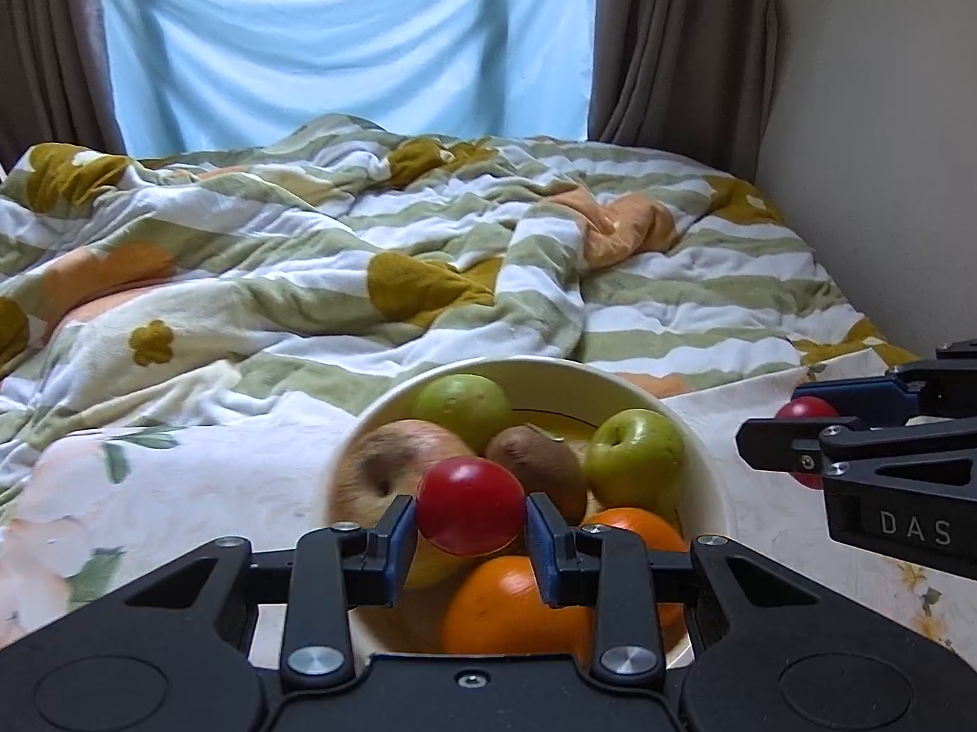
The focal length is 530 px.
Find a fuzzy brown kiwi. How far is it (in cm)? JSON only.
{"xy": [536, 467], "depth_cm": 20.9}
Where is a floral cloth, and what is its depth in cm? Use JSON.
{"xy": [186, 481], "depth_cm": 26.8}
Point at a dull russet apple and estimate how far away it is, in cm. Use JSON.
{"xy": [393, 467], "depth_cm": 20.3}
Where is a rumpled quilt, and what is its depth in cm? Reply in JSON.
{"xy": [329, 247], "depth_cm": 67.8}
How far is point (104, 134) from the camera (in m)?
0.978
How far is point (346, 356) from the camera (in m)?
0.604
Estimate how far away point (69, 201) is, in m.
0.684
